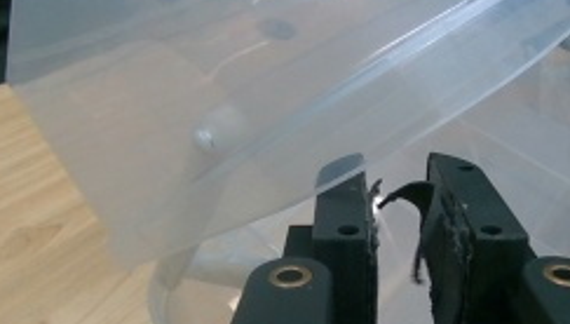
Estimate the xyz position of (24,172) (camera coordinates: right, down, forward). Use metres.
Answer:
(-0.193, 0.009, 0.414)

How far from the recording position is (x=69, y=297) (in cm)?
33.1

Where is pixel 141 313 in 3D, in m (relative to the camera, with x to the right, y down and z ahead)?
(-0.087, 0.094, 0.321)

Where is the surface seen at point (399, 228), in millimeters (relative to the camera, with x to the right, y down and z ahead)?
(85, 49, 365)

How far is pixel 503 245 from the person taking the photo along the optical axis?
0.074 meters

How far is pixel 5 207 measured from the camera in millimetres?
387

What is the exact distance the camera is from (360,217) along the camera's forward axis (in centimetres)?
8.8

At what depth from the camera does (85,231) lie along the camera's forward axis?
0.370 metres

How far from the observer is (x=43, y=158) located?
42.6 cm

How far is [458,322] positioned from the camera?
7.8cm

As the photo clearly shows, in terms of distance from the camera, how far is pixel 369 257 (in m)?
0.083

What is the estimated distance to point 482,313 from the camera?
7.5 cm

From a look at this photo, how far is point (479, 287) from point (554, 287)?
13 millimetres
